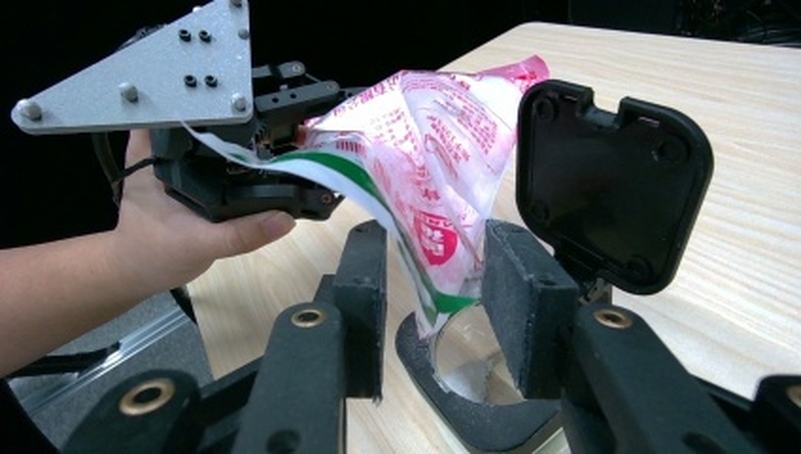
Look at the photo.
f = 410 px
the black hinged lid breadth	72 mm
